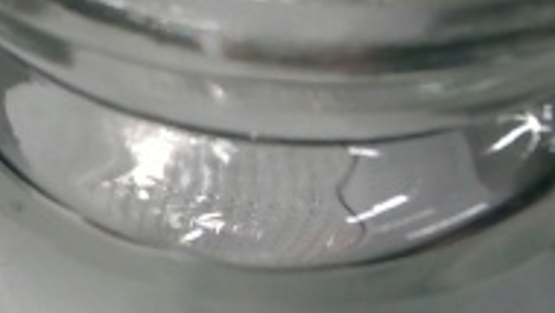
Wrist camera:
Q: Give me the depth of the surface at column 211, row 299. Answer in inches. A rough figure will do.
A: It's 3 in away.
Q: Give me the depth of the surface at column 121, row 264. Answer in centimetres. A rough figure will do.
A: Estimated at 7 cm.
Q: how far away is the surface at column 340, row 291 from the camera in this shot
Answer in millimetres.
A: 70 mm, roughly.
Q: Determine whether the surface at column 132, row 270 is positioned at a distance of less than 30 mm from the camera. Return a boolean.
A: false
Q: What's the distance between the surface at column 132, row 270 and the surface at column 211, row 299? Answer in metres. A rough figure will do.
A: Somewhere around 0.01 m.
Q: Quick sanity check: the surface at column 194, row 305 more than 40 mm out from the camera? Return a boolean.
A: true
